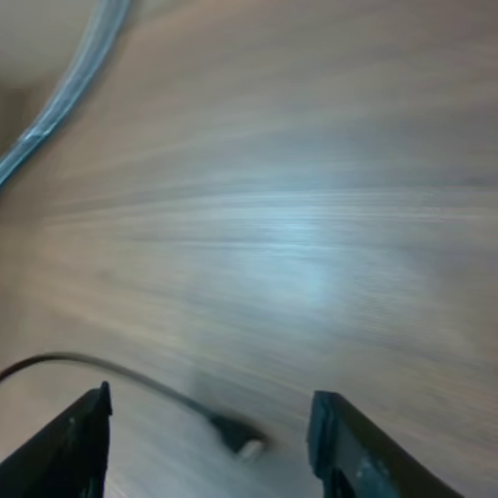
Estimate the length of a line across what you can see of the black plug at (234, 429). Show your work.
Physical size ≈ 4.3 cm
Edges: (220, 415), (259, 454)
Size in the image = sqrt((259 - 220)^2 + (454 - 415)^2) = 55 px
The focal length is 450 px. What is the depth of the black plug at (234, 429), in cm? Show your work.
Distance = focal length * physical size / size in the image = 450 * 4.3 / 55 = 35.2 cm
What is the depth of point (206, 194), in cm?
42.1
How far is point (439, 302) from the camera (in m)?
0.26
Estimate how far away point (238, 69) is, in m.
0.43
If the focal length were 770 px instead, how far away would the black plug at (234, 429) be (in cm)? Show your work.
Distance = focal length * physical size / size in the image = 770 * 4.3 / 55 = 60.2 cm
